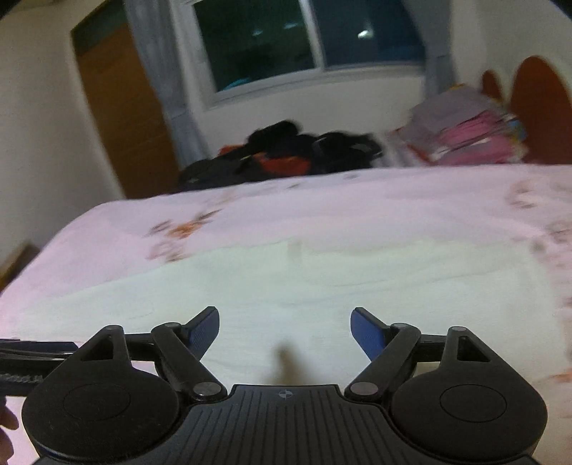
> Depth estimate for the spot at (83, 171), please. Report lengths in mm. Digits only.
1877
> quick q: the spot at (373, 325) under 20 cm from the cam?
yep
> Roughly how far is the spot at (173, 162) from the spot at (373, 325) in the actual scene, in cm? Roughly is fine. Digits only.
217
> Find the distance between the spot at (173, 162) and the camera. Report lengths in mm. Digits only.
1929
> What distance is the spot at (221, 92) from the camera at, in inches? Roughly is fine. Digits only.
65
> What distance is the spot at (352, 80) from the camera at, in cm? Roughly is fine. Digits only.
147
